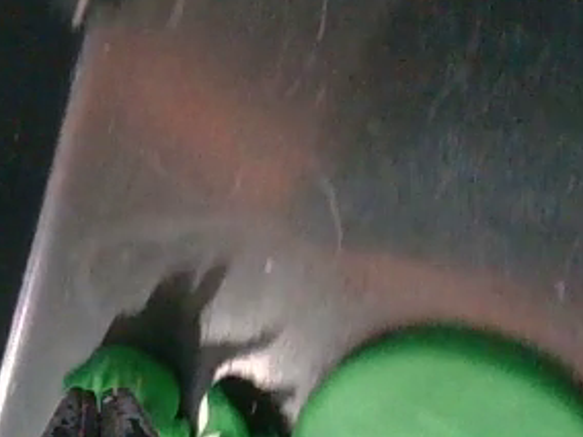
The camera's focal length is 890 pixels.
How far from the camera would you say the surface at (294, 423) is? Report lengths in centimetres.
approx. 19.0 centimetres
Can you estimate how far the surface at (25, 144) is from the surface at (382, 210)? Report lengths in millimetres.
approx. 73 millimetres
